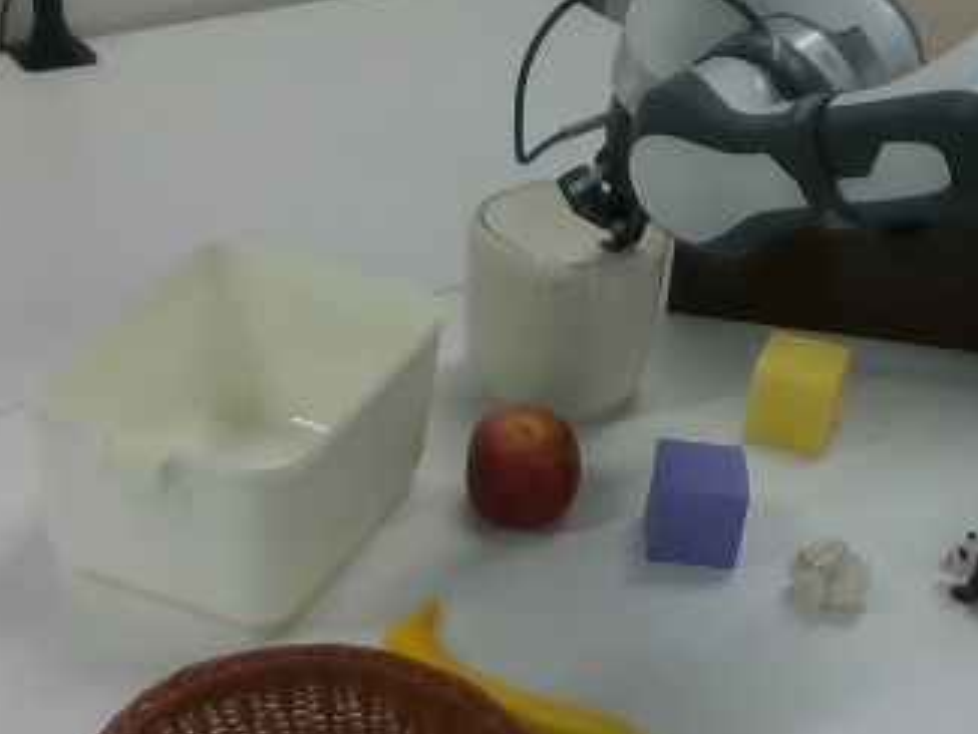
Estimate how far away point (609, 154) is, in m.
1.18
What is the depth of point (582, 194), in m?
1.20
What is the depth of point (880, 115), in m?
0.85
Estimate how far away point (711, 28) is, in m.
1.02
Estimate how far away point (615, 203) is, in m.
1.25
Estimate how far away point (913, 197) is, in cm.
86.6
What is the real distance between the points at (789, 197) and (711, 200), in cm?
4.9
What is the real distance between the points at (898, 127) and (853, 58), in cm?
14.0
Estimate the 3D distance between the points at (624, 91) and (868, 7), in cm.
17.8
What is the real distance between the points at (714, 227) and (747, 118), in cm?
6.6
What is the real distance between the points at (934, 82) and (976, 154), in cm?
4.0
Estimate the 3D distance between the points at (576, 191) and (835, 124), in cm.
34.2
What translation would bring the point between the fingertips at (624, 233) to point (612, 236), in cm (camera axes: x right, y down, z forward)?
-0.9, 0.4, -2.1
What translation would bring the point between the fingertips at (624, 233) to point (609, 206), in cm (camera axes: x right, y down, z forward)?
-1.2, -1.2, -5.7
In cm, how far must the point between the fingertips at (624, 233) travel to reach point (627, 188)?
9.2
